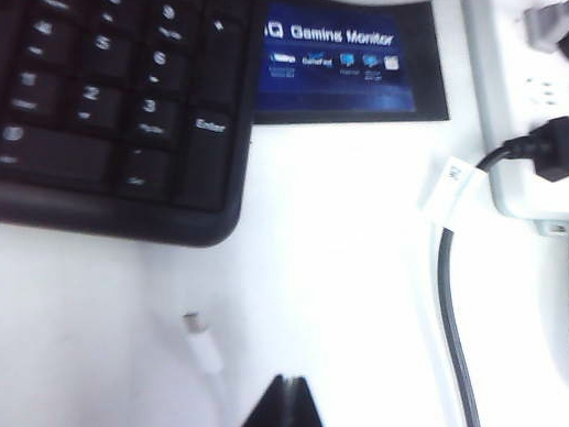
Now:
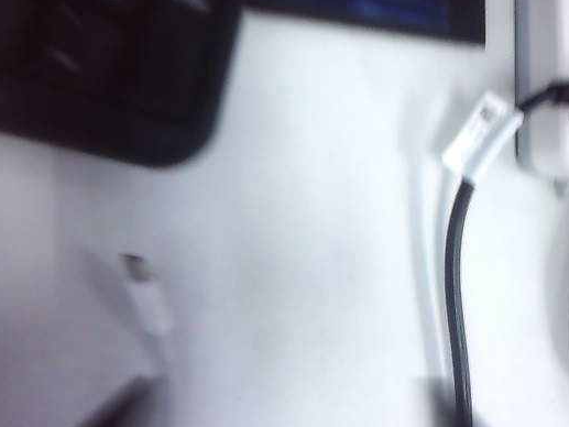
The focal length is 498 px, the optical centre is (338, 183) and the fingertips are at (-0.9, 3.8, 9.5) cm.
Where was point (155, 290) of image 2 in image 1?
[208, 339]
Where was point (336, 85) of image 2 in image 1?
[329, 165]
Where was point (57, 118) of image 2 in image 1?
[133, 219]
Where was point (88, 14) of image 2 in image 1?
[147, 148]
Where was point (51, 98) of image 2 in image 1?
[127, 207]
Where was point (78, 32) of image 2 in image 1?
[141, 160]
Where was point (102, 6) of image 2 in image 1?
[155, 140]
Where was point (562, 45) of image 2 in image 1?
[512, 109]
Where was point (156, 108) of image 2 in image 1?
[199, 204]
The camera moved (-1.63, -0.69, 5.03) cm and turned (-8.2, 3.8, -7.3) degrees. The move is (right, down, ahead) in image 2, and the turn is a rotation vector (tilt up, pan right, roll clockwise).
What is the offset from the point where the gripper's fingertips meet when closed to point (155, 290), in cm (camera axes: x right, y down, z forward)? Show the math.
Match in image 1: (208, 339)
Lens distortion: small
Corrected for the turn = (208, 339) rotated by (8.2, -3.8, 7.3) degrees = (163, 247)
Disparity in y = 247 - 290 = -43 px
Pixels from centre = 247 - 183 = 64 px
Depth = (focal length · move down - pixels from centre · move ahead) / disparity = (498 · (-0.69) - 64 · 5.03) / (-43) = (-343.62 - 321.92) / (-43) = -665.54 / (-43) = 15.5 cm
Right of the camera = (x - centre x) · depth / focal length = (155 - 338) · 15.5 / 498 = -5.7 cm
Down from the camera = (y - centre y) · depth / focal length = (290 - 183) · 15.5 / 498 = 3.3 cm
From the fingertips = (right, down, depth) - fingertips = (-5.7, 3.3, 15.5) - (-0.9, 3.8, 9.5) = (-4.8, -0.5, 6.0) cm
Between the fingers? no
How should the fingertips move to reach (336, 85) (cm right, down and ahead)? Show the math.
Match in image 1: (329, 165)
Lens distortion: small
Corrected for the turn = (329, 165) rotated by (8.2, -3.8, 7.3) degrees = (303, 90)
Disparity in x = 303 - 336 = -33 px
Pixels from centre = 303 - 338 = -35 px
Depth = (focal length · move right - pixels from centre · move ahead) / disparity = (498 · (-1.63) - (-35) · 5.03) / (-33) = (-811.74 - (-176.05)) / (-33) = -635.69 / (-33) = 19.3 cm
Right of the camera = (x - centre x) · depth / focal length = (336 - 338) · 19.3 / 498 = -0.1 cm
Down from the camera = (y - centre y) · depth / focal length = (85 - 183) · 19.3 / 498 = -3.8 cm
From the fingertips = (right, down, depth) - fingertips = (-0.1, -3.8, 19.3) - (-0.9, 3.8, 9.5) = (0.8, -7.6, 9.8) cm
Between the fingers? no
